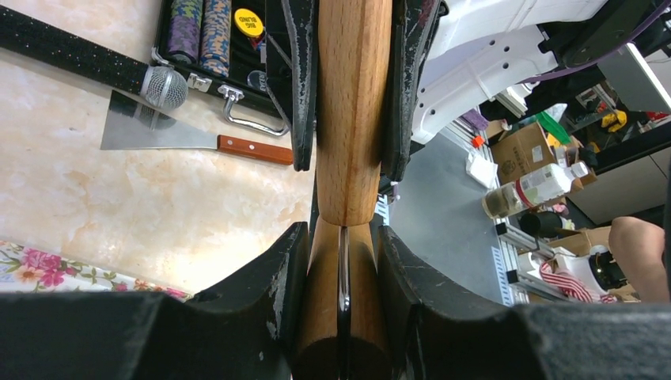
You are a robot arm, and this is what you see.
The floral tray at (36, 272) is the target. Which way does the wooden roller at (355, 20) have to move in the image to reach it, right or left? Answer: left
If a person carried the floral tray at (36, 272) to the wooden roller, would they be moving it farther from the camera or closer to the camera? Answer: closer
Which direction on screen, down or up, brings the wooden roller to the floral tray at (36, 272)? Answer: down
